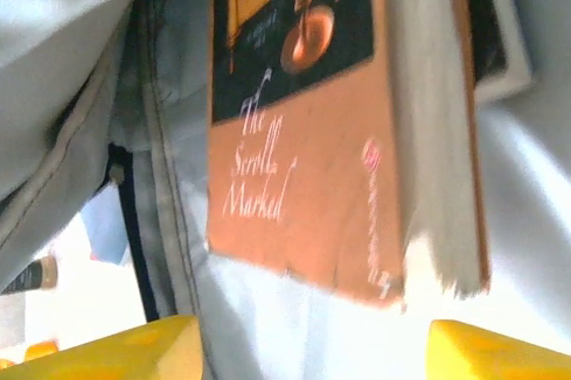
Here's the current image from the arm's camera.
As pictured, is the dark book at column 496, row 22 to the left or the right of the gripper fingers? Return JSON.
Answer:
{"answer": "right"}
In the photo, is the dark book at column 496, row 22 right or left of the brown book at column 312, row 125? Return JSON.
Answer:
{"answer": "right"}
Direction in the image for moving the dark book at column 496, row 22 to the brown book at column 312, row 125? Answer up or down. Return JSON.
Answer:
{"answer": "down"}
